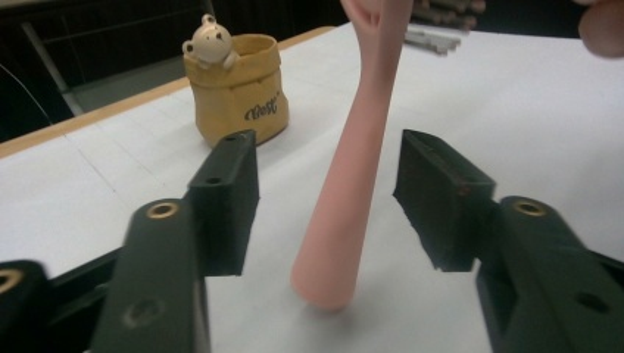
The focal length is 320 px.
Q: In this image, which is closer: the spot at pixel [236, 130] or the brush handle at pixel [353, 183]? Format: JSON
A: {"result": "brush handle at pixel [353, 183]"}
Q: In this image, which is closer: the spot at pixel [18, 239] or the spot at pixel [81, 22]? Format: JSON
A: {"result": "spot at pixel [18, 239]"}
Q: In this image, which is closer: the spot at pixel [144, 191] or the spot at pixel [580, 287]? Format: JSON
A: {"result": "spot at pixel [580, 287]"}
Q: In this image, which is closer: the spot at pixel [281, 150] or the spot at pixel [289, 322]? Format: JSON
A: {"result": "spot at pixel [289, 322]"}
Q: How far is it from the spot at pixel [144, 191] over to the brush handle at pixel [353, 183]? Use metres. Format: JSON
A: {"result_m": 0.192}
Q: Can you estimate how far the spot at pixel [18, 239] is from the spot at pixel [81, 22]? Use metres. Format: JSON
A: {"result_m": 1.569}
